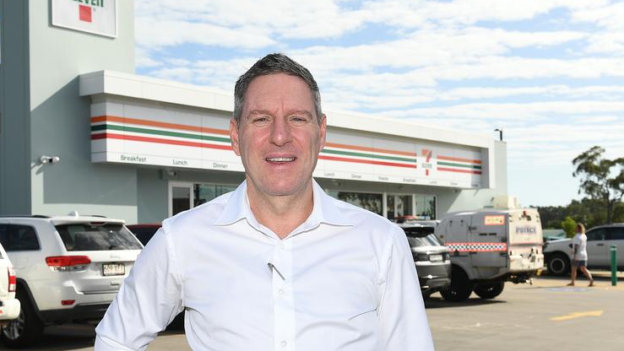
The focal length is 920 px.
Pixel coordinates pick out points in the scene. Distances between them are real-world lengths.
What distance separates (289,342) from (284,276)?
6.6 inches

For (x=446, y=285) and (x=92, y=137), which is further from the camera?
(x=92, y=137)

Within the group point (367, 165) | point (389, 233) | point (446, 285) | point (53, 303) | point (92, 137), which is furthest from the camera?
point (367, 165)

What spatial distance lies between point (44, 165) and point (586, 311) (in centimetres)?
1262

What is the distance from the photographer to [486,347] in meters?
12.6

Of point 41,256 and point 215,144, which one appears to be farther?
point 215,144

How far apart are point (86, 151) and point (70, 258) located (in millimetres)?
10454

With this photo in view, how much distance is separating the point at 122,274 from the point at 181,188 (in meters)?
12.8

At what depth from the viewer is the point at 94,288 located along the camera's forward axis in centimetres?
1285

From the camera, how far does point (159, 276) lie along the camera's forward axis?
2466 millimetres

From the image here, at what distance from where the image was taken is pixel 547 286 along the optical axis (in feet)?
86.5

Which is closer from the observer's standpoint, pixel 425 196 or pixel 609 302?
pixel 609 302

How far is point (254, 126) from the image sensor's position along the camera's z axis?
248cm

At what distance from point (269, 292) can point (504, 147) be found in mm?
40449

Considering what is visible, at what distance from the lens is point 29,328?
41.7 feet

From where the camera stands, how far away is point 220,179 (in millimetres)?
27105

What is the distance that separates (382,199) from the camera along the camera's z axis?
114 ft

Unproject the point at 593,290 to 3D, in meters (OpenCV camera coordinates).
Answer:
(7.23, 2.96, 24.06)

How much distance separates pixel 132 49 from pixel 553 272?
15.8 meters

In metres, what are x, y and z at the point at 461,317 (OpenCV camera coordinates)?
(2.68, 2.56, 16.74)

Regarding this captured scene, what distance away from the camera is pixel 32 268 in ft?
42.3

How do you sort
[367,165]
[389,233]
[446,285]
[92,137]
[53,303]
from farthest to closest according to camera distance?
[367,165], [92,137], [446,285], [53,303], [389,233]

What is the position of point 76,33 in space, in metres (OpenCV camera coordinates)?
(-5.91, -3.57, 22.93)
